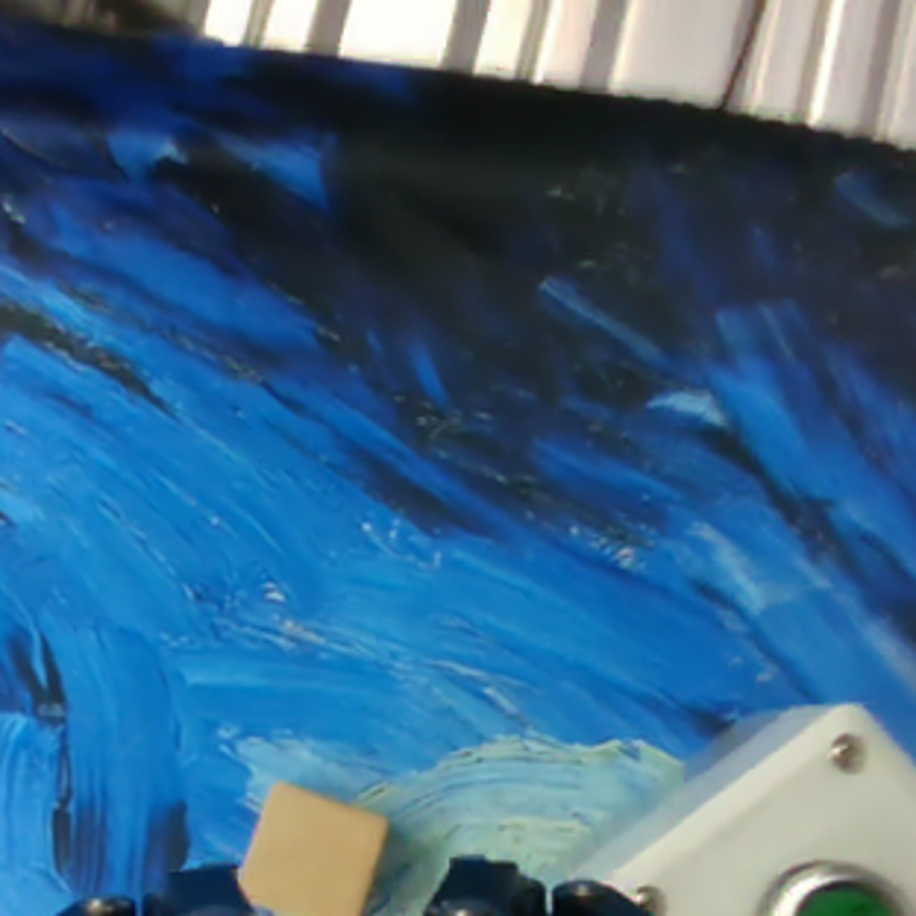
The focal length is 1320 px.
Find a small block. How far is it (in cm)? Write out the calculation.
Pixel: (306, 876)
Endpoints: (253, 839), (370, 878)
Apparent size = √((370 − 253)² + (878 − 839)²) = 123 px
Physical size ≈ 2.9 cm
Depth = focal length × physical size ÷ apparent size = 1320 × 2.9 ÷ 123 = 31.1 cm
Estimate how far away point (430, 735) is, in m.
0.348
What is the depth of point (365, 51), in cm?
38.2
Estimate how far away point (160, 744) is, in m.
0.348
